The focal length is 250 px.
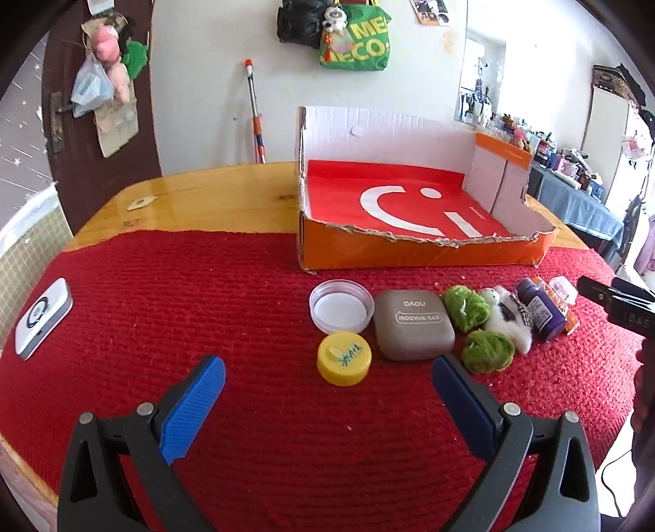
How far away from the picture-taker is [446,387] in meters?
0.091

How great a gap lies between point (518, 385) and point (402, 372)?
0.291ft

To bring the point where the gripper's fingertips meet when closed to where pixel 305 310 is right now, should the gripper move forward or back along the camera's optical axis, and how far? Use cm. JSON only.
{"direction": "forward", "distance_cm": 3.7}

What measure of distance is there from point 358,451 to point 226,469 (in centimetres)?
6.7

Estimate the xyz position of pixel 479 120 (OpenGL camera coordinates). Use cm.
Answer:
(90.8, 98.3, -106.8)

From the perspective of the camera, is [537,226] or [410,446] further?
[537,226]

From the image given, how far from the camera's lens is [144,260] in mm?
199

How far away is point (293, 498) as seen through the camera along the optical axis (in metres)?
0.084

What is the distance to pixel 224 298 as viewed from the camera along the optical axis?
171 mm

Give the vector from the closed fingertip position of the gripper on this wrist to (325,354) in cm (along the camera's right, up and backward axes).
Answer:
(-0.1, -0.3, -0.1)

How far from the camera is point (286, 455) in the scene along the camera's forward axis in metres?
0.101

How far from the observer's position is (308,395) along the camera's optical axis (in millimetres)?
125

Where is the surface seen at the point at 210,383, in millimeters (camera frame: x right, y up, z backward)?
(-49, -41, -90)

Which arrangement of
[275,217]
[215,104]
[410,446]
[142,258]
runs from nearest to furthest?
1. [410,446]
2. [142,258]
3. [275,217]
4. [215,104]

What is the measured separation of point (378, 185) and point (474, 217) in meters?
0.143

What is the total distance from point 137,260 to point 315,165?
0.845 feet

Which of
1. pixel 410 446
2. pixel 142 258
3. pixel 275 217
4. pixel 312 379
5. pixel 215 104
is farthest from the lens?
pixel 215 104

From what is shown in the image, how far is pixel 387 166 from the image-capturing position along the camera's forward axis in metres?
0.336

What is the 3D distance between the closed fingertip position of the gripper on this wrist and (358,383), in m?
0.027

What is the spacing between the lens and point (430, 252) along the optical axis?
7.02 inches

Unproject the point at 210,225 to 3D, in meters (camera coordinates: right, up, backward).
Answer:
(-0.131, 0.065, -0.252)

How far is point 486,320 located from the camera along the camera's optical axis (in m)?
0.148

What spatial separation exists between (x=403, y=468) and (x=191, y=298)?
17.7 centimetres

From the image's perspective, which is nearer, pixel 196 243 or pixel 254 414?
pixel 254 414

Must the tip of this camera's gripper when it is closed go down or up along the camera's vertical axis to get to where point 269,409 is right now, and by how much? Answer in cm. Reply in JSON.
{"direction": "down", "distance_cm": 3.1}

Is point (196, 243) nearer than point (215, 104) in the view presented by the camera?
Yes

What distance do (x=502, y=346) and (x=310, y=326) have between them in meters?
0.123
